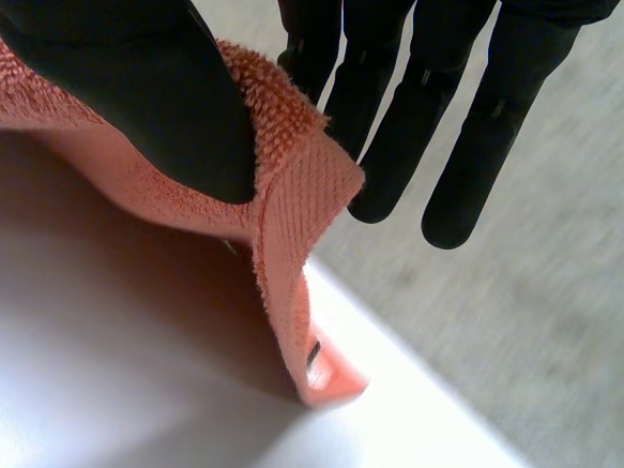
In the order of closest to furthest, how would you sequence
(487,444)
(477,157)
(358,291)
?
(477,157), (487,444), (358,291)

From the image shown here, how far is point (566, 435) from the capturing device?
0.479 meters

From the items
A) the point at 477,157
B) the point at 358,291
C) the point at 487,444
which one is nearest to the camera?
the point at 477,157

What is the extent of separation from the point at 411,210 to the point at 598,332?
263mm

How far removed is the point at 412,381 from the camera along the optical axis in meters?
0.467

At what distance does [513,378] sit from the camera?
1.669ft

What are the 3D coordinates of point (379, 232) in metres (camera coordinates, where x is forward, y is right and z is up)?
(0.603, 0.096, 0.001)

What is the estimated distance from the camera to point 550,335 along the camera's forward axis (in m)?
0.494

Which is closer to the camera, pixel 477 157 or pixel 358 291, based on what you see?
pixel 477 157

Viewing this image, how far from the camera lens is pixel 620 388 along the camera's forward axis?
460 mm

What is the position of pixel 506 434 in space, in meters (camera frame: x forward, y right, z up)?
(0.506, 0.237, -0.244)

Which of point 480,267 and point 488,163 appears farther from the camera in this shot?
point 480,267

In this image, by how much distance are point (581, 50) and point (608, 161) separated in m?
0.138

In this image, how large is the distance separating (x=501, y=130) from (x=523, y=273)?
45.3cm

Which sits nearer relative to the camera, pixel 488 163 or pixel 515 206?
pixel 488 163

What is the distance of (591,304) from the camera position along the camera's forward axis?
0.478 metres

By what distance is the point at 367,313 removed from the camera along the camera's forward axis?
0.602 metres

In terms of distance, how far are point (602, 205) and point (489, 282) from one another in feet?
0.505

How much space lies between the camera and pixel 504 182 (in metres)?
0.529

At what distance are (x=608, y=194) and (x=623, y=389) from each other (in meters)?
0.219

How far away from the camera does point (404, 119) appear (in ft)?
0.431

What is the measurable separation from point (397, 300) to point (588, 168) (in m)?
0.283

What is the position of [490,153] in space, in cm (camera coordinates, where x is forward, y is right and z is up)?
(11.8, 5.1, 2.3)
